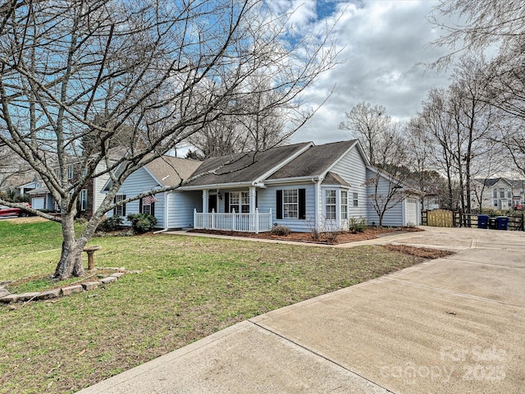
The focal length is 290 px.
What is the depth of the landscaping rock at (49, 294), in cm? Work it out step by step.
Endpoints: (37, 297), (60, 292)
Actual size ≈ 37.5 cm
Size in the image = √((60 - 37)² + (297 - 292)²) = 24 px
Depth = focal length × actual size / size in the image = 290 × 37.5 / 24 = 453.1 cm
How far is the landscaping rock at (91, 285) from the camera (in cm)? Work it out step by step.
Endpoints: (82, 287), (102, 283)
Actual size ≈ 36.1 cm
Size in the image = √((102 - 82)² + (287 - 283)²) = 20 px
Depth = focal length × actual size / size in the image = 290 × 36.1 / 20 = 523.5 cm
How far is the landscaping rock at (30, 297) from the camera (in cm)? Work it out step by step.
Endpoints: (17, 297), (40, 293)
Actual size ≈ 36.6 cm
Size in the image = √((40 - 17)² + (297 - 293)²) = 23 px
Depth = focal length × actual size / size in the image = 290 × 36.6 / 23 = 461.5 cm
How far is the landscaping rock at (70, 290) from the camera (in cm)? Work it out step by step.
Endpoints: (60, 292), (83, 287)
Actual size ≈ 38.6 cm
Size in the image = √((83 - 60)² + (292 - 287)²) = 24 px
Depth = focal length × actual size / size in the image = 290 × 38.6 / 24 = 466.4 cm
